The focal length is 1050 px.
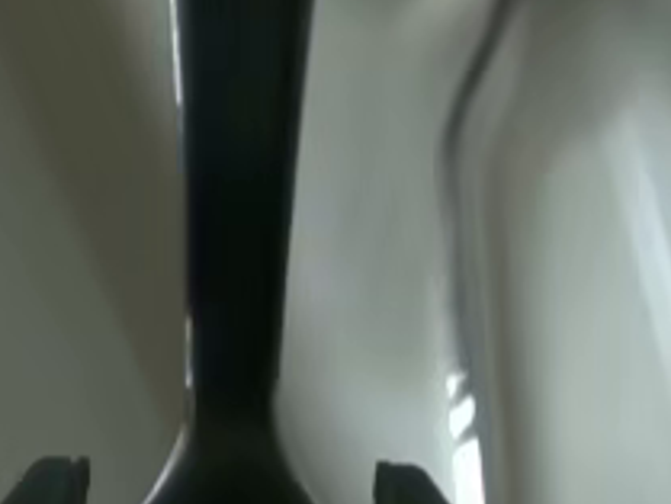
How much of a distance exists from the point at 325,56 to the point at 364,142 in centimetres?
1.3

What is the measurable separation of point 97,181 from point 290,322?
3.4cm

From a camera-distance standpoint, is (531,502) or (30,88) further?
(531,502)

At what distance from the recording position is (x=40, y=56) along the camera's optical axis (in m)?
0.134

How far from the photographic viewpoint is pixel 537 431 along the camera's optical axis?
16.0 cm

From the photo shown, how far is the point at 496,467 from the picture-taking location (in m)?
0.162

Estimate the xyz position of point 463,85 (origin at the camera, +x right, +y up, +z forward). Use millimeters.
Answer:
(16, 22, 137)

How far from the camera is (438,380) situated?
0.156 metres

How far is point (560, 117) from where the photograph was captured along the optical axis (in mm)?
139

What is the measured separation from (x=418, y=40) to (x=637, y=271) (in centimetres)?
4.5

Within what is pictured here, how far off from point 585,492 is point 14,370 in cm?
8.7

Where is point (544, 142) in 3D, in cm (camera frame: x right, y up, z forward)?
(2.7, 1.5, 14.1)

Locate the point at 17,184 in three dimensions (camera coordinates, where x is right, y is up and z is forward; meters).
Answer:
(-0.044, 0.009, 0.140)

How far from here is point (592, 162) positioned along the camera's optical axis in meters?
0.142

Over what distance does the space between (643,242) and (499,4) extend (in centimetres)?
3.9

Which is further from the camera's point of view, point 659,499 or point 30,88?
point 659,499

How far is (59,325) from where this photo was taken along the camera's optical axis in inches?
5.88

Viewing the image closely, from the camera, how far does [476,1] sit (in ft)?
0.434

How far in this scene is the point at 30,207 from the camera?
0.142 meters
